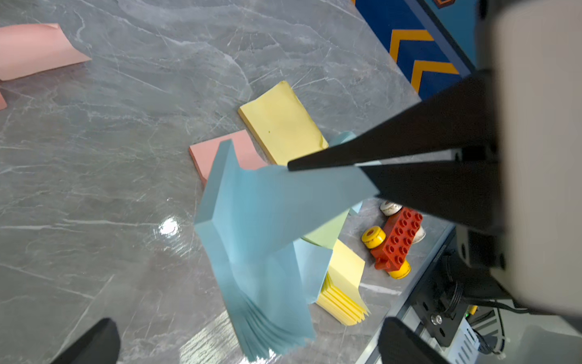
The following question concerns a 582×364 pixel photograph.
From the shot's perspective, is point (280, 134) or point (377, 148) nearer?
point (377, 148)

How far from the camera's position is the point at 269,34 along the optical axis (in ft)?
1.401

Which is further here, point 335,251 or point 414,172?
point 335,251

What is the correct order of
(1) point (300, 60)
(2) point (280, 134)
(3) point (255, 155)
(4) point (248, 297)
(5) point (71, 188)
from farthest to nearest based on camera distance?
(1) point (300, 60)
(2) point (280, 134)
(3) point (255, 155)
(5) point (71, 188)
(4) point (248, 297)

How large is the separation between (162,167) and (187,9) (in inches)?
9.01

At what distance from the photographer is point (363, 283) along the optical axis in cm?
35.3

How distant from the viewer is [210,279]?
0.254 meters

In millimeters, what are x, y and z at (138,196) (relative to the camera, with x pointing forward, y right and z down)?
(242, -147, 13)

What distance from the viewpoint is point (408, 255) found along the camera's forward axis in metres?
0.413

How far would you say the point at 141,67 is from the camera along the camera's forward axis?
289 millimetres

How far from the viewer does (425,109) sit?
3.93 inches

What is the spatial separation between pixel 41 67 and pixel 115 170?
0.377ft

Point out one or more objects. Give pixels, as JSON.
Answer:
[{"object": "blue page", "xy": [290, 197]}]

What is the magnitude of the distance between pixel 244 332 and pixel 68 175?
0.705 ft

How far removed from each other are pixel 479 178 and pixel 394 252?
28.5 cm

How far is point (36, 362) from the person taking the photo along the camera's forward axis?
0.168m

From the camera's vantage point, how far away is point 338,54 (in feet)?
1.660

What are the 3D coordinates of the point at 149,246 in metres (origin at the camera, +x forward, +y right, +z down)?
(0.233, -0.131, 0.056)
